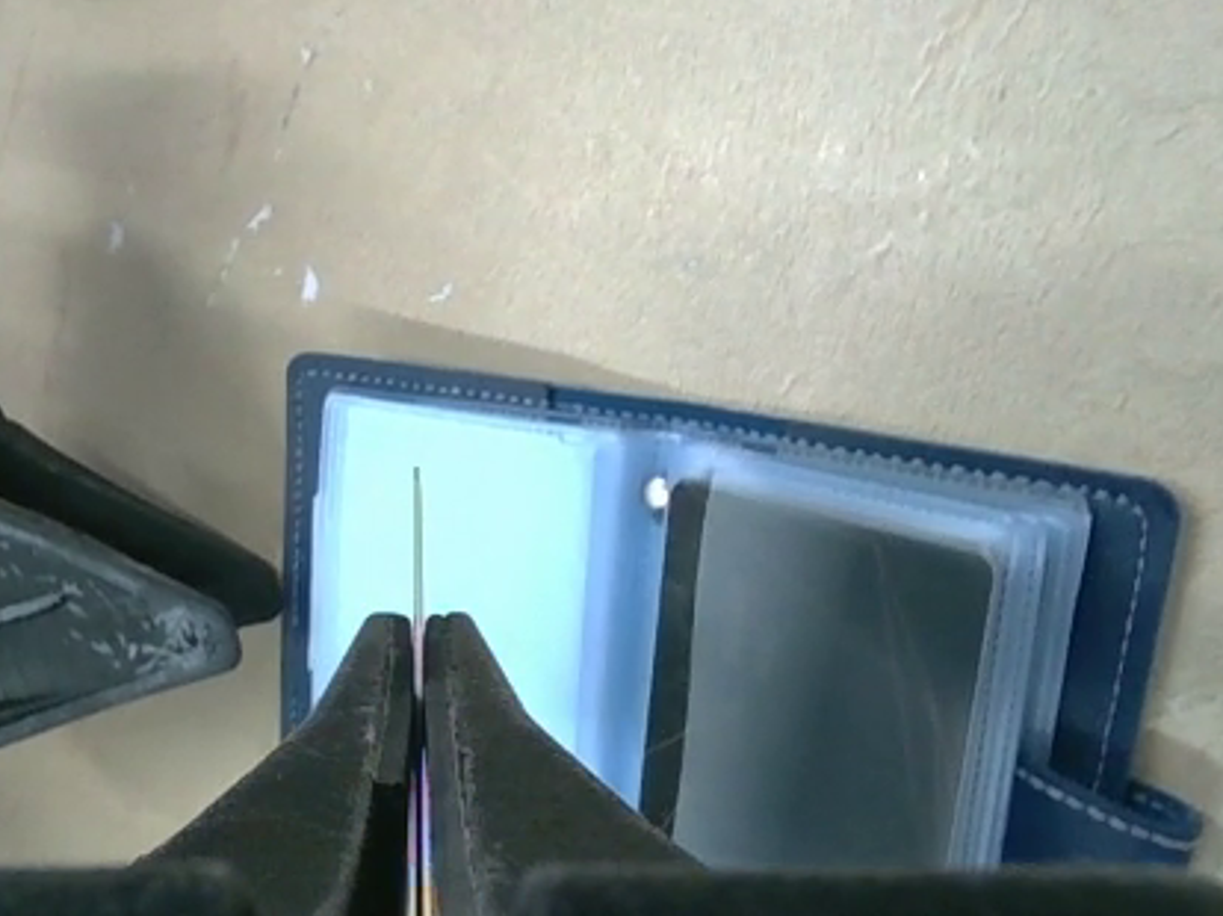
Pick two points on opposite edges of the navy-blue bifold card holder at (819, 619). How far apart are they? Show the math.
Real span: about 15.6 cm
Opposite edges: (287, 573), (1144, 698)
Span in pixels = sqrt((1144 - 287)^2 + (698 - 573)^2) = 866 px
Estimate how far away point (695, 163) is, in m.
0.212
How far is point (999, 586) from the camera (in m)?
0.170
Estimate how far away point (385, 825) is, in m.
0.086
